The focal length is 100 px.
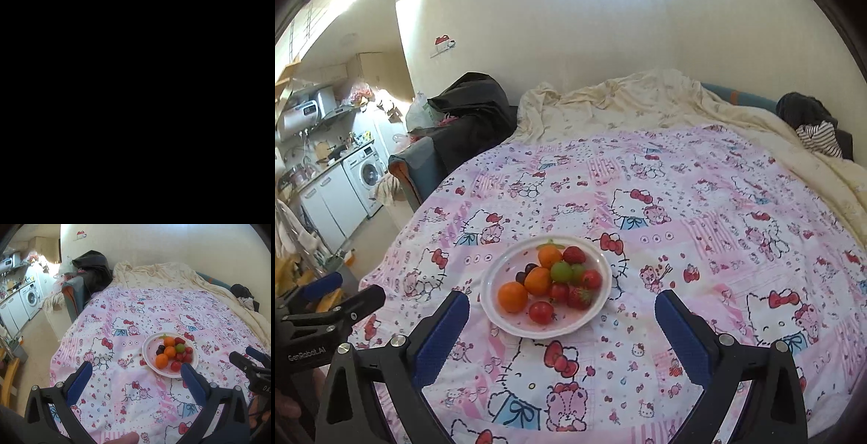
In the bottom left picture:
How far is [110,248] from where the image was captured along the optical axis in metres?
1.132

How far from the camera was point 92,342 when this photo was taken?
1.104ft

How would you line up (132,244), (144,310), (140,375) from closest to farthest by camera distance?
1. (140,375)
2. (144,310)
3. (132,244)

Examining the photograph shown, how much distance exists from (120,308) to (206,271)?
1411 millimetres

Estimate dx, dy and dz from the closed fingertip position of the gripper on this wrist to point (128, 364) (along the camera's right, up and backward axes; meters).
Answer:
(-0.025, -0.064, -0.179)

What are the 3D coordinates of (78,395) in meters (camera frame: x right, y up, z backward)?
(-0.050, -0.054, -0.067)

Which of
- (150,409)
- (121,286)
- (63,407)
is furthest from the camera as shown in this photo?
(121,286)

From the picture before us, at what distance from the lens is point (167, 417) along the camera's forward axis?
0.166 m

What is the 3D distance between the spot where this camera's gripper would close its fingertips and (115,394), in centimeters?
15.9

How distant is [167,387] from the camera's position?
0.836 feet

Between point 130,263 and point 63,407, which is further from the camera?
point 130,263

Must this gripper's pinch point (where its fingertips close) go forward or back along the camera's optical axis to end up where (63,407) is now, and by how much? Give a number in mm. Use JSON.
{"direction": "back", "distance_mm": 90}

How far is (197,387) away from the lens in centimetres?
6.7

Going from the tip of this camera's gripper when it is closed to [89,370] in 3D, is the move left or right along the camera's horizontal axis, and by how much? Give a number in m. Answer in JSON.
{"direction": "left", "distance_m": 0.050}

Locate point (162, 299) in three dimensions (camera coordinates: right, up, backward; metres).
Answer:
(0.170, 0.215, -0.647)

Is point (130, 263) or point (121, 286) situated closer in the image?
point (121, 286)

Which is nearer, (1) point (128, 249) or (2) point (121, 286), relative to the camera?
(2) point (121, 286)

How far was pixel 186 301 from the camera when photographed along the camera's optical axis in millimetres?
658

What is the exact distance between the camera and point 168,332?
0.403m

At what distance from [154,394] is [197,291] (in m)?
1.086

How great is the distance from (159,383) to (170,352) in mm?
103

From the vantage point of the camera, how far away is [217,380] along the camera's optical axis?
0.778ft

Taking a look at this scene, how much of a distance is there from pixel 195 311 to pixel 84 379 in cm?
65.2

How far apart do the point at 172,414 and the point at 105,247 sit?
1.803 meters

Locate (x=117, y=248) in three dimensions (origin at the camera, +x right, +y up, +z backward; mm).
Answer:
(-285, 1261, -1155)

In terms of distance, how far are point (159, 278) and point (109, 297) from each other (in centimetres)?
93.8

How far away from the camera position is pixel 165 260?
138.0 centimetres
